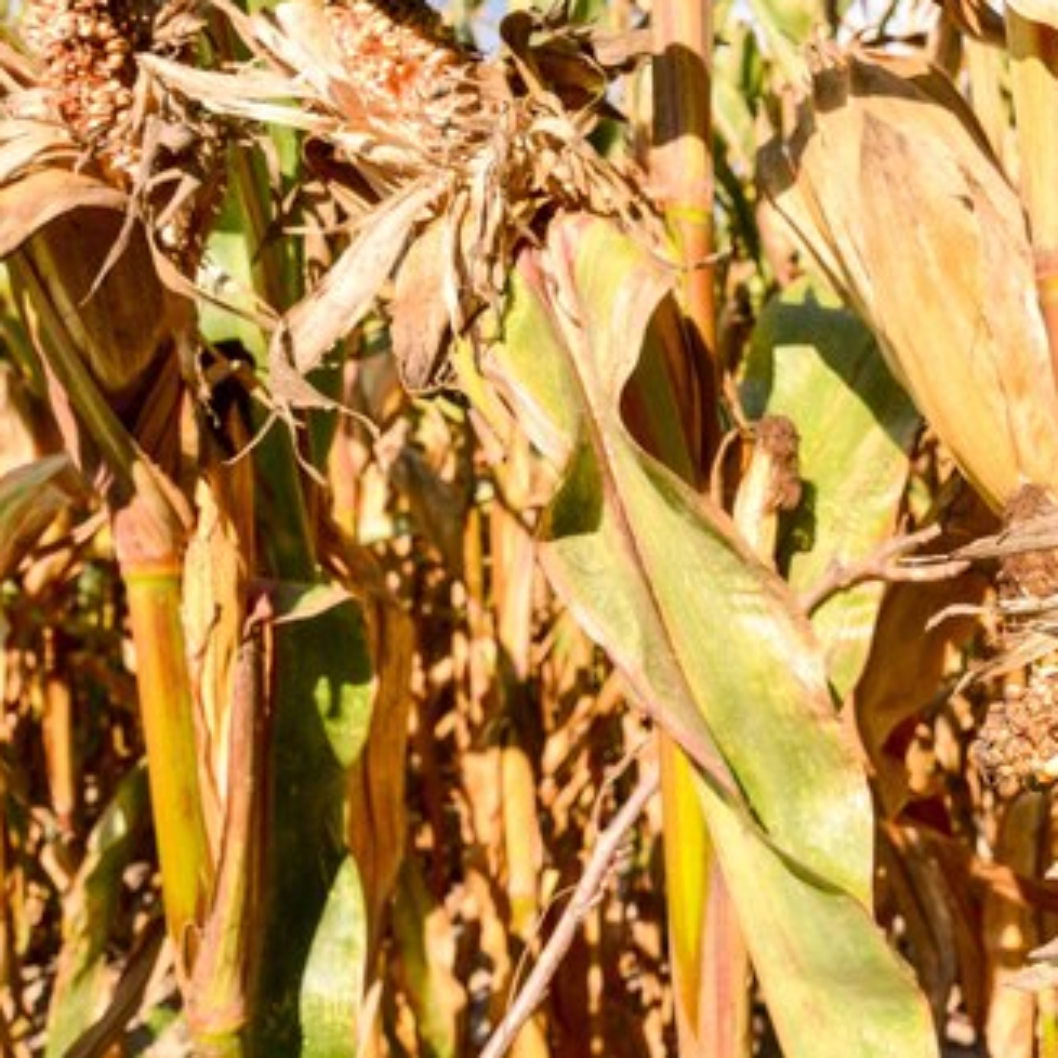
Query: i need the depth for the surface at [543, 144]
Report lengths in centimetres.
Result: 94.1cm
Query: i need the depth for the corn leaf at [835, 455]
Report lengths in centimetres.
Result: 104.8cm
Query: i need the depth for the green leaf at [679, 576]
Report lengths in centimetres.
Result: 89.3cm
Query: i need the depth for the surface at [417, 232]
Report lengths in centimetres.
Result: 93.4cm
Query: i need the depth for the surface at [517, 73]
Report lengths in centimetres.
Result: 95.2cm
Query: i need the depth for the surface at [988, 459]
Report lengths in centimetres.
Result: 94.0cm
